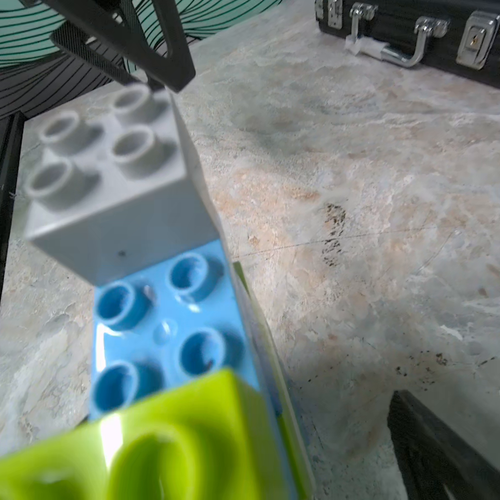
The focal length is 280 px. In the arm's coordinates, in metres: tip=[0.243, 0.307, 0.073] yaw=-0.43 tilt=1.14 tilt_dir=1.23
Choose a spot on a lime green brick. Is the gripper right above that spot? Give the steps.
Lime green brick: at (123, 448)
Going straight down, the gripper lands at: (256, 406)
Error right in the picture ≈ -0.005 m
Error up in the picture ≈ -0.016 m
Picture right, in the arm's axes = (cos(yaw), sin(yaw)) = (cos(-0.43), sin(-0.43)) = (0.909, -0.417)
Picture up, in the arm's axes = (-sin(yaw), cos(yaw)) = (0.417, 0.909)
Move = error right × picture right + error up × picture up = -0.005 × (0.909, -0.417) + (-0.016) × (0.417, 0.909) = (-0.011, -0.012) m
New position = tip + move = (0.243, 0.307) + (-0.011, -0.012) = (0.232, 0.295) m
Length of the move = √((-0.011)² + (-0.012)²) = 0.016 m
Lined up (within 0.02 m)? 0.016 < 0.02, so yes
